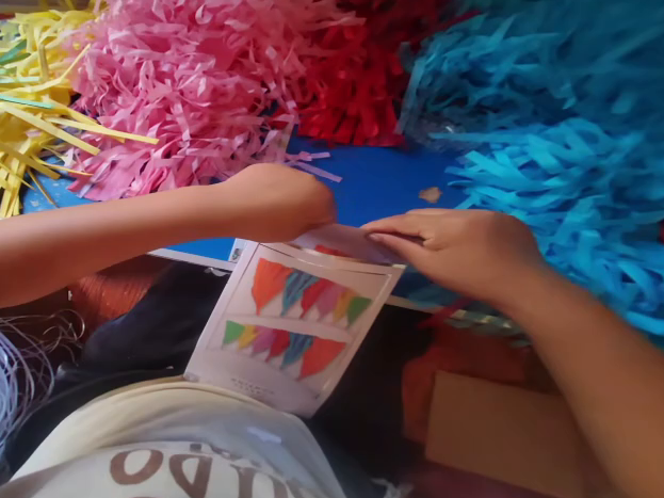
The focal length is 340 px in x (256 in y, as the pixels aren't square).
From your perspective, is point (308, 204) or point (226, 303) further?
point (226, 303)

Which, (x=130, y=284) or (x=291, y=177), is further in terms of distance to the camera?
(x=130, y=284)

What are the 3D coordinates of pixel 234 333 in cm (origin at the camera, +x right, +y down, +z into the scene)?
(-9.6, 11.4, 34.1)

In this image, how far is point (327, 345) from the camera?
35.2 centimetres

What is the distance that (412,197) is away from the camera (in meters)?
0.419

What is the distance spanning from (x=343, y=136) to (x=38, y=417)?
554 mm

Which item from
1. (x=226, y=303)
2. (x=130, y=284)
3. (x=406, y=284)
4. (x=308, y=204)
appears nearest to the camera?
(x=308, y=204)

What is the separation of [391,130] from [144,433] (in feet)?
1.595

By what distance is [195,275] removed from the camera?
400mm

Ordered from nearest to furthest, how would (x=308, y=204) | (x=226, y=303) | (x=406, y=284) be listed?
(x=308, y=204) → (x=226, y=303) → (x=406, y=284)

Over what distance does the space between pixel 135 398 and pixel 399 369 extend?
322mm

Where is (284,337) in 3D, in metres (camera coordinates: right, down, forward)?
(-0.046, 0.113, 0.340)

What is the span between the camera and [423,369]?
66.6cm

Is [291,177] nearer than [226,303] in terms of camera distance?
Yes

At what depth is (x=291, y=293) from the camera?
314 mm

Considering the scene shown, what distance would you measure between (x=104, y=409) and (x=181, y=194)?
32.7cm

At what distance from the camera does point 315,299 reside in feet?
1.047

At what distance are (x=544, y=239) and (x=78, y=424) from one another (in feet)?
1.723

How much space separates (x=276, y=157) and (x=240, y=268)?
0.178 m

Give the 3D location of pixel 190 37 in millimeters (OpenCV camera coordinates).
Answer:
(-147, -317, 325)

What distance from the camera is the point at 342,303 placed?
13.03 inches

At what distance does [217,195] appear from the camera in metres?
0.214

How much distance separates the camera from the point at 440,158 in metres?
0.441
